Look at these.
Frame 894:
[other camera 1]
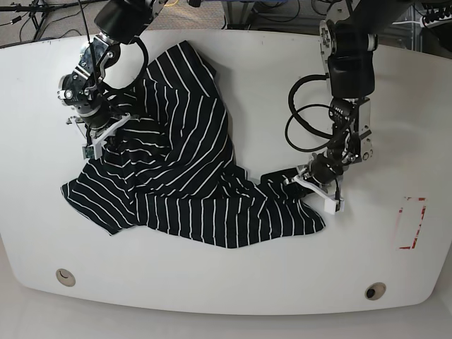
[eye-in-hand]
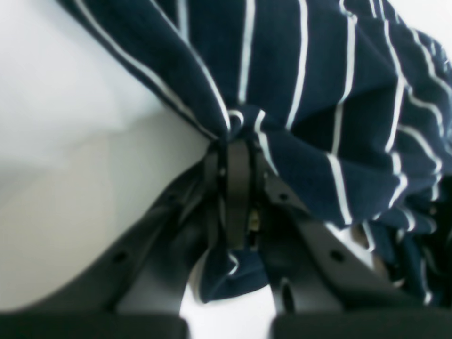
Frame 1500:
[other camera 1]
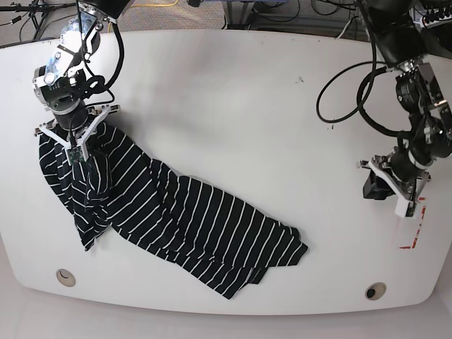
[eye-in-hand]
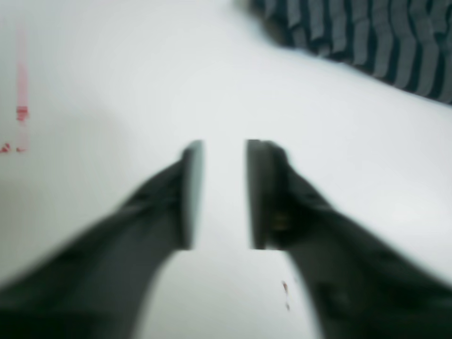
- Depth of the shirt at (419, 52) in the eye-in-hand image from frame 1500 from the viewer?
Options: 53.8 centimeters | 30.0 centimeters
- 30.0 centimeters
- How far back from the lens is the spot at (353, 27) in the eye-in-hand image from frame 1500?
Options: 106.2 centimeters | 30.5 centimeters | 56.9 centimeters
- 30.5 centimeters
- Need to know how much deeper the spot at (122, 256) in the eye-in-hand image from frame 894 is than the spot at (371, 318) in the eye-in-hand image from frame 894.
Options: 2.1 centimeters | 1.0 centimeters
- 2.1 centimeters
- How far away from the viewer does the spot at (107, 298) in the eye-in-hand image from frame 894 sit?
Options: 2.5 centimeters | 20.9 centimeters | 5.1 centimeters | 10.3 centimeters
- 5.1 centimeters
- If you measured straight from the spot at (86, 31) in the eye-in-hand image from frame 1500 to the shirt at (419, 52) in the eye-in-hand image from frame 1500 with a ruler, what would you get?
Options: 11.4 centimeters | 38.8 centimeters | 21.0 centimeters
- 38.8 centimeters
